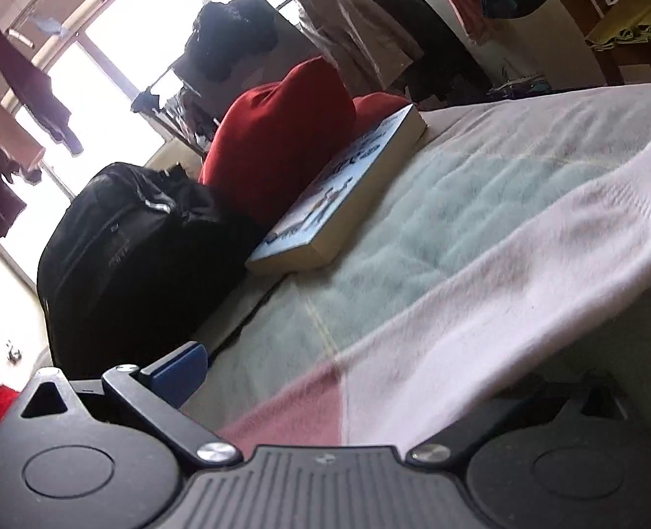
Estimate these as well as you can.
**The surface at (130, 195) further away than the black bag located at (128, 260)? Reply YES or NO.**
YES

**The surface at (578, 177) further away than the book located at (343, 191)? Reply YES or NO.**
NO

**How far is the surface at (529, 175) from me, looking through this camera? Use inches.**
About 7.8 inches

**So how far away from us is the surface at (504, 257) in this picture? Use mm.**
About 165 millimeters

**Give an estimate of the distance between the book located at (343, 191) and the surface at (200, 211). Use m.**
About 0.188 meters

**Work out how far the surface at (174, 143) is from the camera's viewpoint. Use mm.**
About 2106 millimeters

